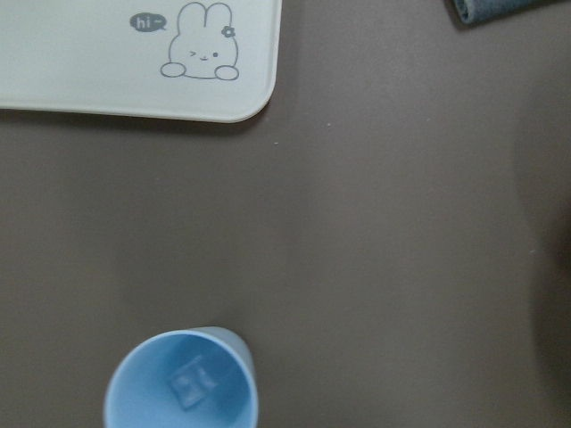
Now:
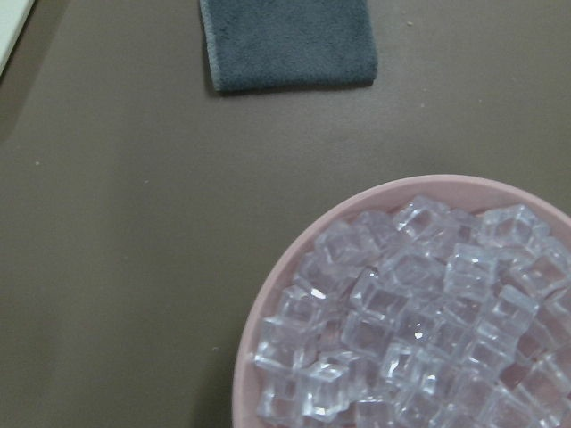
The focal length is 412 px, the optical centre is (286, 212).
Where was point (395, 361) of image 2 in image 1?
out of view
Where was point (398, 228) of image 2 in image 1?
out of view
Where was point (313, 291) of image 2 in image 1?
out of view
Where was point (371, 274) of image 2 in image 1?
out of view
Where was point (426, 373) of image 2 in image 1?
out of view
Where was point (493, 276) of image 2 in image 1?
out of view
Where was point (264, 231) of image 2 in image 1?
out of view
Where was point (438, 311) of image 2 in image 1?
out of view
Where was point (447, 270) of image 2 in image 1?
out of view
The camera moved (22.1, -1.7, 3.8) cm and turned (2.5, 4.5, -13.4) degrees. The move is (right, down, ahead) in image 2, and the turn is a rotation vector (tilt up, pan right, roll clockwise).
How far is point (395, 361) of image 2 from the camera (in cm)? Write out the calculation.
Match in image 1: out of view, so can't triangulate
Estimated depth ≈ 21.9 cm
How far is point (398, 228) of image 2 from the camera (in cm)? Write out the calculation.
Match in image 1: out of view, so can't triangulate
Estimated depth ≈ 22.4 cm
